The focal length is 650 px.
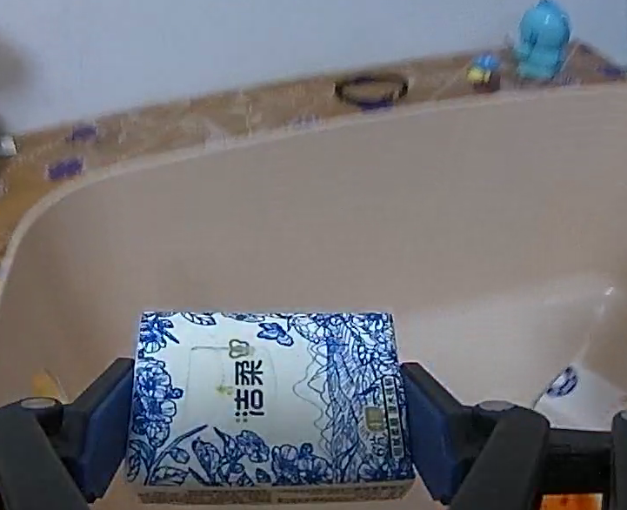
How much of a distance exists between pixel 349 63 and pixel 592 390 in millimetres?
404

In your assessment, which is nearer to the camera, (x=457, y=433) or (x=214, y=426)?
(x=457, y=433)

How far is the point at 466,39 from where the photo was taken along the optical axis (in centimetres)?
60.6

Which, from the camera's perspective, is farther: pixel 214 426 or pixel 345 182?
pixel 345 182

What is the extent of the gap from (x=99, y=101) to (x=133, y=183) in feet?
1.107

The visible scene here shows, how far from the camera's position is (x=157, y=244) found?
25.8 cm

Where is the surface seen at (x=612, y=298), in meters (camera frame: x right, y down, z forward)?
(0.162, 0.025, 0.324)

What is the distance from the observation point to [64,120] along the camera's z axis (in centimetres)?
53.6

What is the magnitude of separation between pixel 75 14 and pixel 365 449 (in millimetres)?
470

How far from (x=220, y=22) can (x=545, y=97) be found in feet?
1.120

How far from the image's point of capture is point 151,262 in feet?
0.860

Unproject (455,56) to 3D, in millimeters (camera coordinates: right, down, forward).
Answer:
(140, -192, 604)

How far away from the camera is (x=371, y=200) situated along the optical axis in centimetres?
27.8

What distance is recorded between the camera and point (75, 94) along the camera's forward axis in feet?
1.723

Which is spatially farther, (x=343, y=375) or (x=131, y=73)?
(x=131, y=73)

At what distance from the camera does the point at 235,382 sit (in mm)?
139

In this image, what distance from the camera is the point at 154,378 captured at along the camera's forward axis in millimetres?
137
